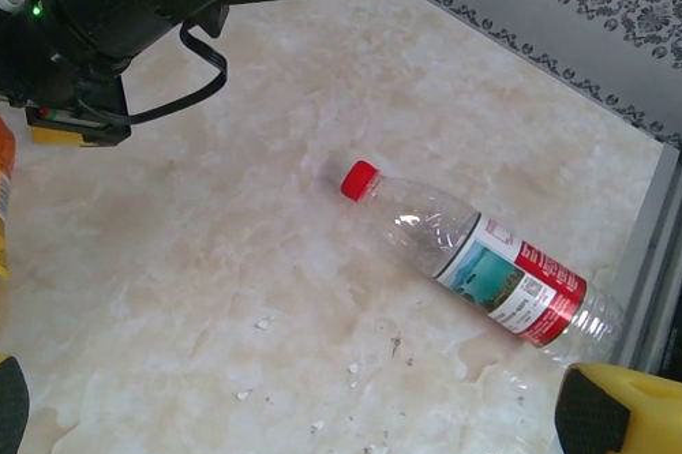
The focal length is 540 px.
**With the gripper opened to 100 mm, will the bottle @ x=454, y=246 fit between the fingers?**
yes

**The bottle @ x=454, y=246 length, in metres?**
about 0.225 m

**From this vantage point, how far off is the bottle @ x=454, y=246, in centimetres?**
about 39.3 cm

